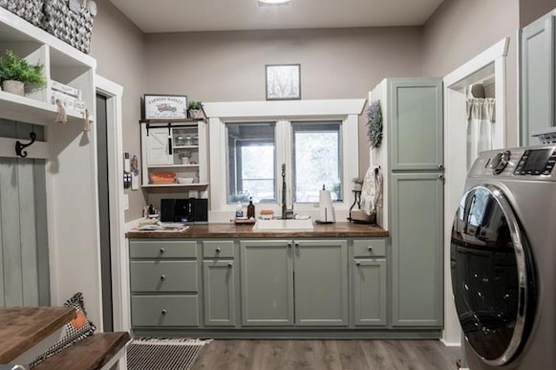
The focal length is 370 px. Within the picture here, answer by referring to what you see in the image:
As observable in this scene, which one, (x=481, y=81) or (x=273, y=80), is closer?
(x=481, y=81)

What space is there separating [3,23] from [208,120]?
2.26m

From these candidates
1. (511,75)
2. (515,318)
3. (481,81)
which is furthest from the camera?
(481,81)

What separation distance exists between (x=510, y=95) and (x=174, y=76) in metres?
2.86

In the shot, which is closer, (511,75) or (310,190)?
(511,75)

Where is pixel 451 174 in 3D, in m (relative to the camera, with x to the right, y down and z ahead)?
(1.34, -0.08, 2.85)

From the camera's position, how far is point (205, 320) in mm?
3052

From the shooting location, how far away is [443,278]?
9.64 ft

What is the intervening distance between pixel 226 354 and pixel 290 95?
2.36 metres

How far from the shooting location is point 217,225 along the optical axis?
3.47m

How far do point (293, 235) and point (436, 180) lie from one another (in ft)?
3.97

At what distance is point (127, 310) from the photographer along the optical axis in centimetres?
300

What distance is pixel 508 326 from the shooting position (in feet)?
4.00

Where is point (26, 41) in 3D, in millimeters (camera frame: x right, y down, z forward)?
(-1098, -625, 1587)

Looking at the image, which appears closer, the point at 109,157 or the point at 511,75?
the point at 511,75

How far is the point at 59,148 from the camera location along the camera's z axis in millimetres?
1944

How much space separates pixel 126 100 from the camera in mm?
3155

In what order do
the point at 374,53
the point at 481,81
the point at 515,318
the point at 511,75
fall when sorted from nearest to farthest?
1. the point at 515,318
2. the point at 511,75
3. the point at 481,81
4. the point at 374,53

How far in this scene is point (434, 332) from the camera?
9.92 feet

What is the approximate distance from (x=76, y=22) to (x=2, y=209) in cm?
98

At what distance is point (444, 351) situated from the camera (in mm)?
2838

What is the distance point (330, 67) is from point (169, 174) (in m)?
1.86

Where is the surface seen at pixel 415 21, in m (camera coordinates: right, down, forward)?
(1.27, -1.51, 3.39)
